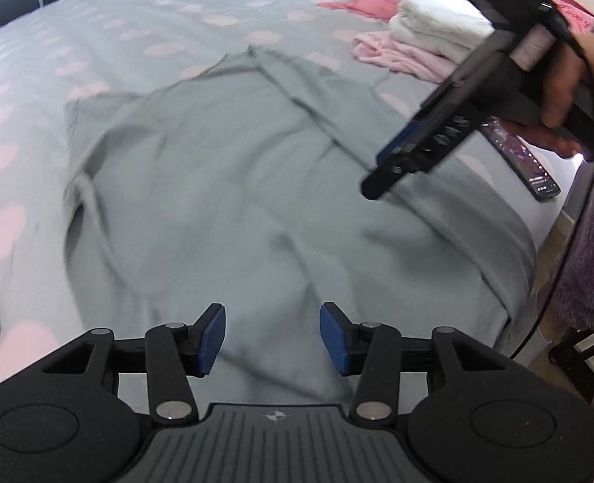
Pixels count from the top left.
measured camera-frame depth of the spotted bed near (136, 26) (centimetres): 60.1
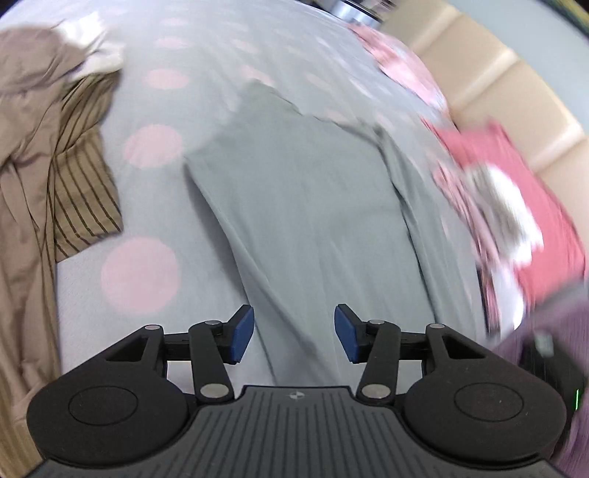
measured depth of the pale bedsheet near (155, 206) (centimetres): 24.0
